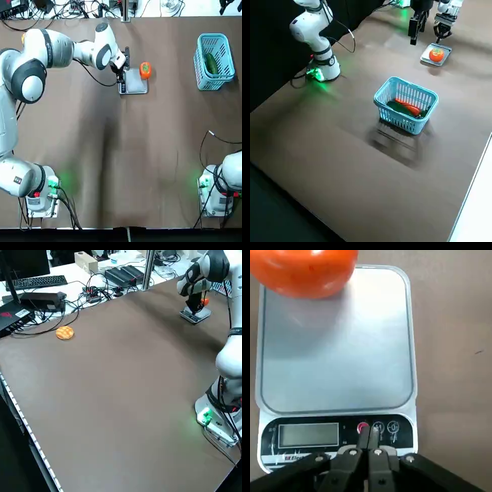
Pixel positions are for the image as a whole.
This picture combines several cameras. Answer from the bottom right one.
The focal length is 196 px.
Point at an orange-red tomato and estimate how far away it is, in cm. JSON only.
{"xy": [300, 269], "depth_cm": 12.8}
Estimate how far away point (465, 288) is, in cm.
24.6
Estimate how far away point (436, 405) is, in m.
0.219
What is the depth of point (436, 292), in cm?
24.0
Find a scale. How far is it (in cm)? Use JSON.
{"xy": [336, 345], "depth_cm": 17.9}
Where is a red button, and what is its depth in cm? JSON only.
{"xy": [363, 427], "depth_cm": 14.9}
